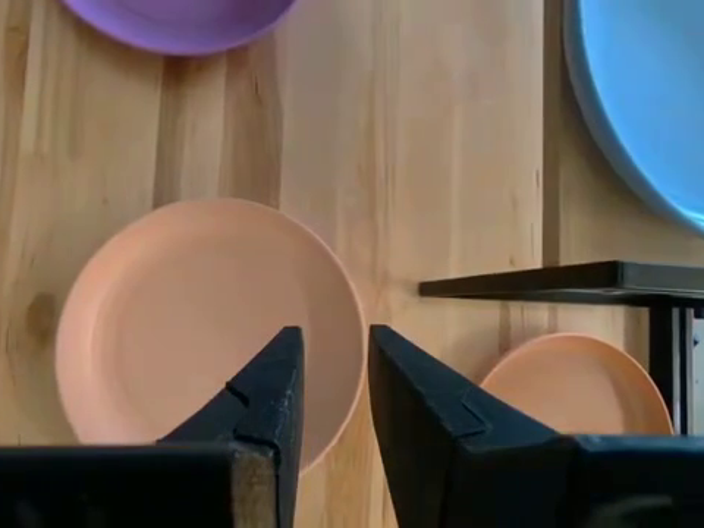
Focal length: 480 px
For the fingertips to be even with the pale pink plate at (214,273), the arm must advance 21 cm.
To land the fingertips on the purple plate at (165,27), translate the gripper 10 cm to the left, 10 cm up and 27 cm forward.
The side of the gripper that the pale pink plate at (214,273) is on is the left.
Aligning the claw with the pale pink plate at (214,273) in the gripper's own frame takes 7 cm to the left and 7 cm down.
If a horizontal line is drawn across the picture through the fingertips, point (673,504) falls below it.
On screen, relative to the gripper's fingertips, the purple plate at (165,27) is higher.
